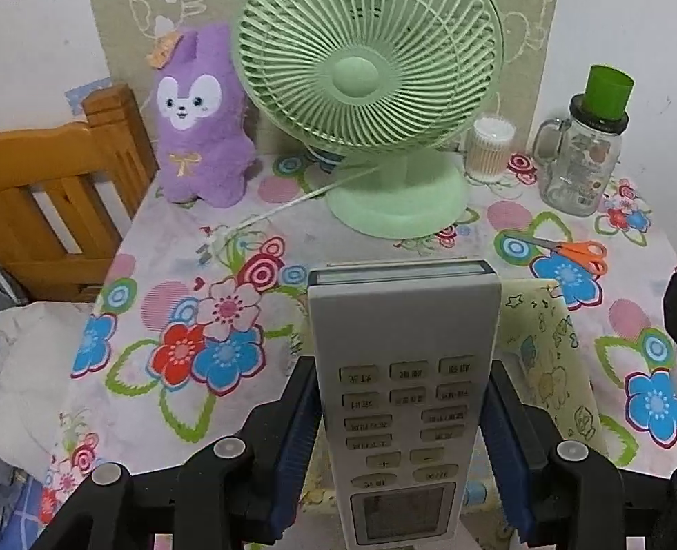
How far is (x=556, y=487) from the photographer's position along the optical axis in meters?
0.065

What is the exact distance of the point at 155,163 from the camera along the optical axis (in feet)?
1.959

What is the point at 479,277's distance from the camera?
9.2 centimetres

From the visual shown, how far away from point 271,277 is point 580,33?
49.6 cm

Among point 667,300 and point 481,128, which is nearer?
point 667,300

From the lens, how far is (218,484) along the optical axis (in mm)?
67

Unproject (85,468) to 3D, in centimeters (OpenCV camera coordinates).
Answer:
(-24.5, 18.1, 32.0)

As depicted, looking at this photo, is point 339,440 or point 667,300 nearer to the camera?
point 667,300

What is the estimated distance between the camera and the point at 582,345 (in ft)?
1.182

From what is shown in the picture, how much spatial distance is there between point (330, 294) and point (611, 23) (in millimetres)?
576

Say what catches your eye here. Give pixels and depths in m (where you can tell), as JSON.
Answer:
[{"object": "glass jar mug", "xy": [588, 162]}, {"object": "patterned yellow box", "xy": [557, 362], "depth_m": 0.274}, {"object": "purple plush rabbit", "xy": [198, 121], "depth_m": 0.454}, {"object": "flowered tablecloth", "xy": [170, 328], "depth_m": 0.416}, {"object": "green desk fan", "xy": [370, 86], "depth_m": 0.290}, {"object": "grey remote control", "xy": [401, 390], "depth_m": 0.101}]

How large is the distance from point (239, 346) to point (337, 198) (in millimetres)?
214

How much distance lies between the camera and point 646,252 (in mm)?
425

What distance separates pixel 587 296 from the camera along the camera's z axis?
39.6cm

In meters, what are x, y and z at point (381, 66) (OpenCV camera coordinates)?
(0.028, -0.148, 0.275)

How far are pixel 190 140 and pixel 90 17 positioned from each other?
251 millimetres

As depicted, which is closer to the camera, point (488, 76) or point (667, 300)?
point (667, 300)

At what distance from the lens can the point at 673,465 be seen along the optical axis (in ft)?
0.871
